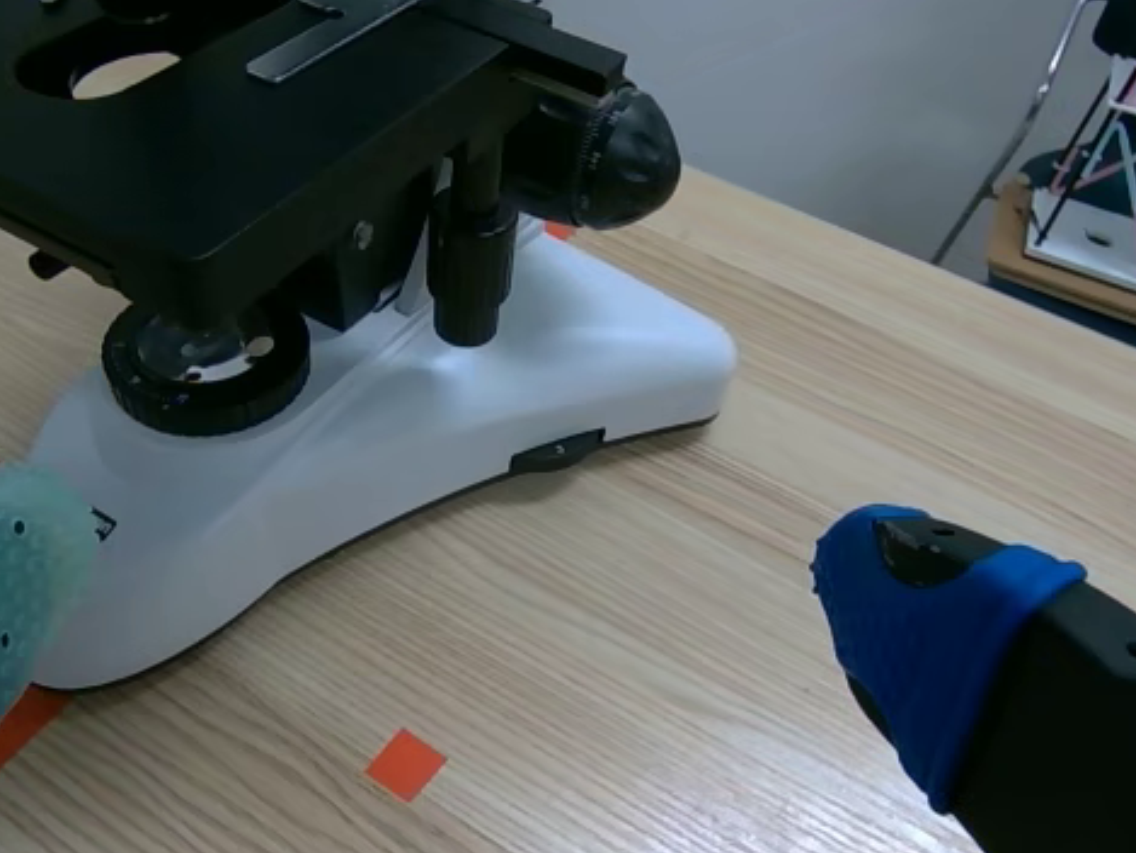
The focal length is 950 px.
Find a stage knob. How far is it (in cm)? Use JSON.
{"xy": [473, 245], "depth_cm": 28.1}
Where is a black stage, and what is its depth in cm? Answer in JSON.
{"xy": [146, 132], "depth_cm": 19.9}
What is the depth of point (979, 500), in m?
0.411
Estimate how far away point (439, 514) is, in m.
0.377
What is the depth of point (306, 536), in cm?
32.8
